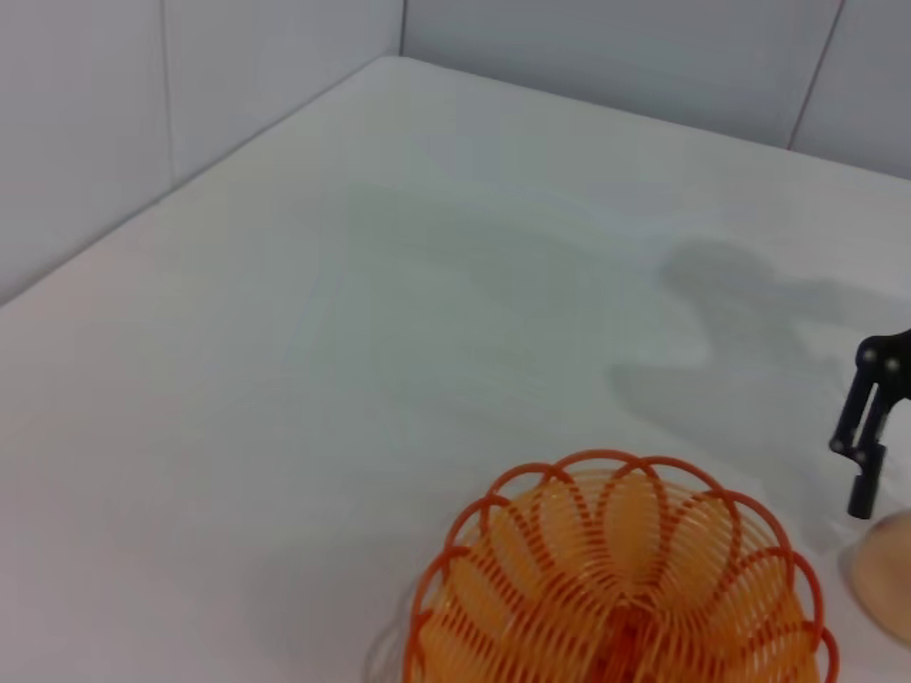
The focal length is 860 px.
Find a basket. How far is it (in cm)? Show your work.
Pixel: (621, 589)
Edge pixels: (429, 566), (810, 566)
Size in pixels = 810 - 429 = 381 px
Physical size: about 14.2 cm
Distance from the camera = focal length * physical size / size in pixels = 860 * 14.2 / 381 = 32.1 cm
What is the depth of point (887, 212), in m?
0.706
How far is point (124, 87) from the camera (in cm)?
48.5
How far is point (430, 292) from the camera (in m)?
0.518
